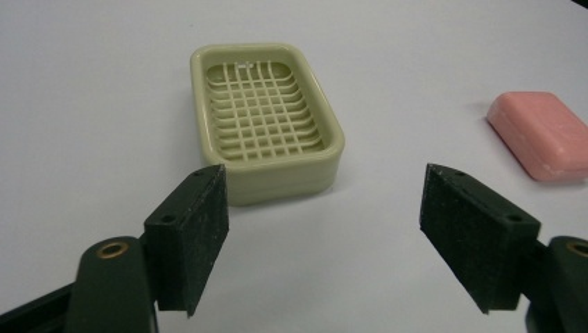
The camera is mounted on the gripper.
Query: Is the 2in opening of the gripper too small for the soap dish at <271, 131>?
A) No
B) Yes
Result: B
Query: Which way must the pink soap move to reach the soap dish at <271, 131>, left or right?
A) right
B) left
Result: B
